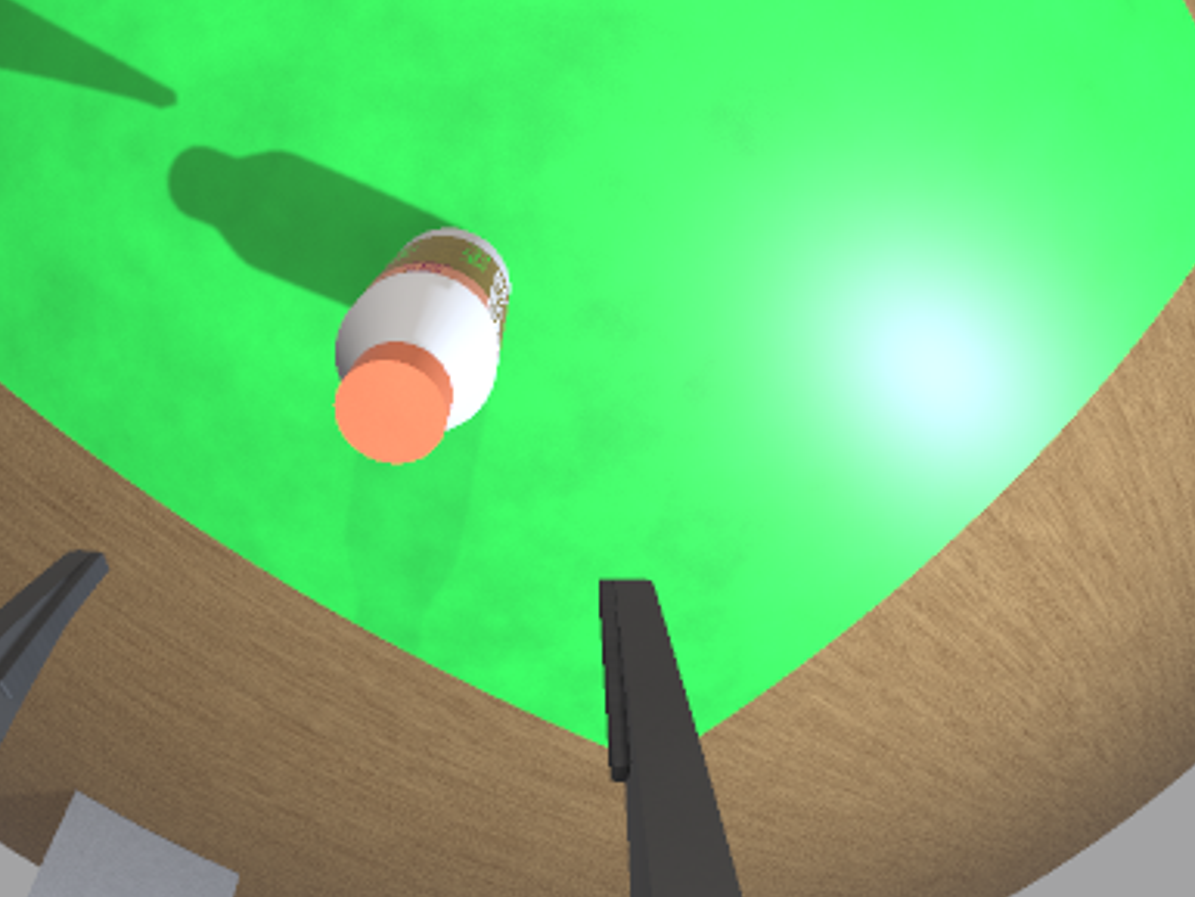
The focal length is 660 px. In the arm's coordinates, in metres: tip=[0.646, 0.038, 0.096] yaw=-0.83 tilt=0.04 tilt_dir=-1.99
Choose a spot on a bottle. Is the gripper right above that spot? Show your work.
Bottle: at (420, 346)
Spot straight below the gripper: (393, 409)
Offset right in the image ~ 0.005 m
Offset up in the image ~ 0.012 m
Image right, in the arm's axes = (cos(yaw), sin(yaw)) = (cos(-0.83), sin(-0.83)) = (0.675, -0.738)
Image up, in the arm's axes = (-sin(yaw), cos(yaw)) = (0.738, 0.675)
Move = offset right * image right + offset up * image up = 0.005 * (0.675, -0.738) + 0.012 * (0.738, 0.675) = (0.012, 0.004) m
Goal = tip + move = (0.646, 0.038) + (0.012, 0.004) = (0.658, 0.042) m
Length of the move = sqrt(0.012**2 + 0.004**2) = 0.013 m
Lined up (within 0.02 m)? 0.013 < 0.02, so yes
